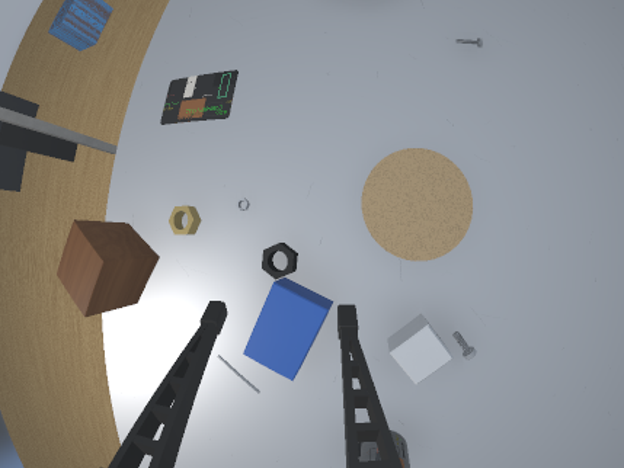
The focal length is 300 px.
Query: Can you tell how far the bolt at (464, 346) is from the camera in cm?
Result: around 20.8 centimetres
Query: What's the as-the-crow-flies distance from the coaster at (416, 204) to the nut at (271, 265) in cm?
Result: around 12.7 centimetres
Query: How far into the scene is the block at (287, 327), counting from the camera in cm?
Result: around 21.3 centimetres
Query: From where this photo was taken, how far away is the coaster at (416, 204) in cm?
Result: around 22.3 centimetres
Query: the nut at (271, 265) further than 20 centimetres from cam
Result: yes
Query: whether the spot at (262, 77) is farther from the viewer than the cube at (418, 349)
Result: yes
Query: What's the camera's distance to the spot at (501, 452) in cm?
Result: around 20.1 centimetres
